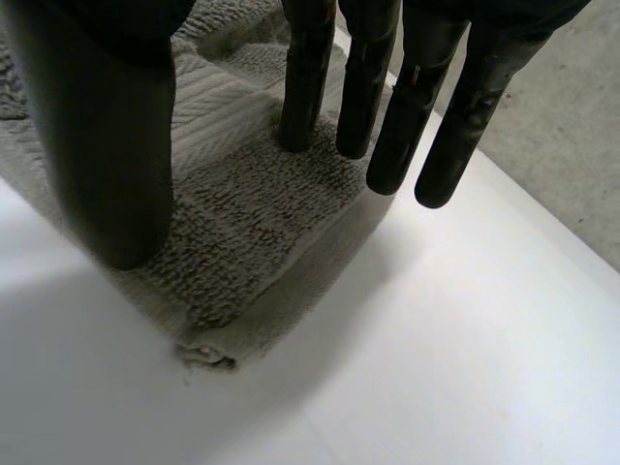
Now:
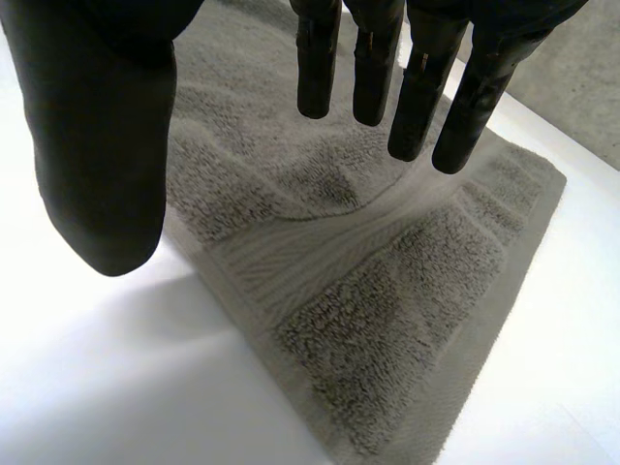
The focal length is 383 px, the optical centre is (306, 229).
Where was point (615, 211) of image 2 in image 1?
[477, 190]
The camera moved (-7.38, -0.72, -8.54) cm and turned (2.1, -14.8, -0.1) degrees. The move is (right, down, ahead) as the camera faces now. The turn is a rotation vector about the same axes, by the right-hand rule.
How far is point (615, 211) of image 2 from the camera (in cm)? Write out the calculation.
Same point in image 1: (477, 190)
Lens distortion: small
Corrected for the turn = (477, 190) rotated by (-2.1, 14.8, 0.1) degrees = (614, 199)
Disparity in y = 199 - 211 = -12 px
Pixels from centre = 199 - 229 = -30 px
Depth = (focal length · move down - pixels from centre · move ahead) / disparity = (383 · (-0.72) - (-30) · (-8.54)) / (-12) = (-275.76 - 256.2) / (-12) = -531.96 / (-12) = 44.3 cm
